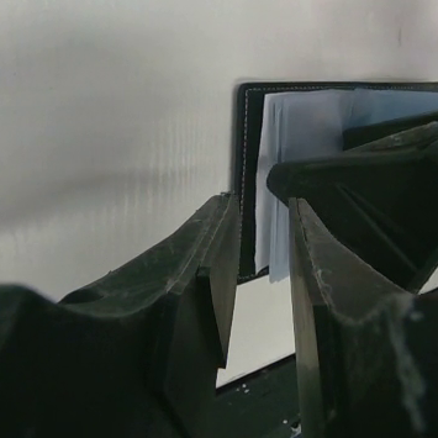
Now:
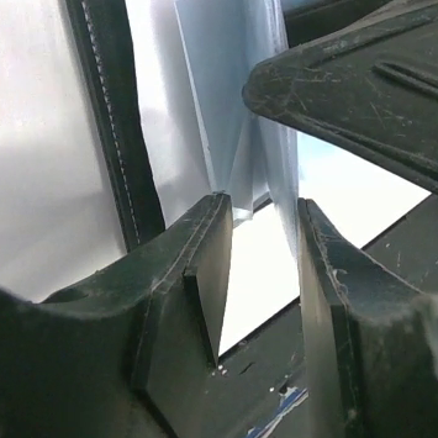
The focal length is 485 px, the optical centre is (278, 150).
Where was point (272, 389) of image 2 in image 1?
[285, 421]
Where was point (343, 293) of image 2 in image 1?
on the gripper
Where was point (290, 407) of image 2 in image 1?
out of view
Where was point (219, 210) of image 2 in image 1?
on the gripper
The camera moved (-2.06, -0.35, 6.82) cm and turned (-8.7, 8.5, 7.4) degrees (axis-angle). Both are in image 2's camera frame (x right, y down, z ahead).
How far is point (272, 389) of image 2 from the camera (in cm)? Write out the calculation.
In image 1: (285, 421)
Lens distortion: small
With the camera's turn undone = (285, 421) rotated by (8.7, -8.5, -7.4) degrees = (243, 334)
Parallax in y = 334 − 389 = -55 px
Pixels from centre = 334 − 150 = 184 px
Depth = (focal length × move down − pixels from centre × move ahead) ÷ parallax = (485 × (-0.35) − 184 × 6.82) ÷ (-55) = (-169.75 − 1254.88) ÷ (-55) = -1424.63 ÷ (-55) = 25.9 cm
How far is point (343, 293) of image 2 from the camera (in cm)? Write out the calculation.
In image 1: it moves with the camera, so can't triangulate
Depth by eye ≈ 7.5 cm
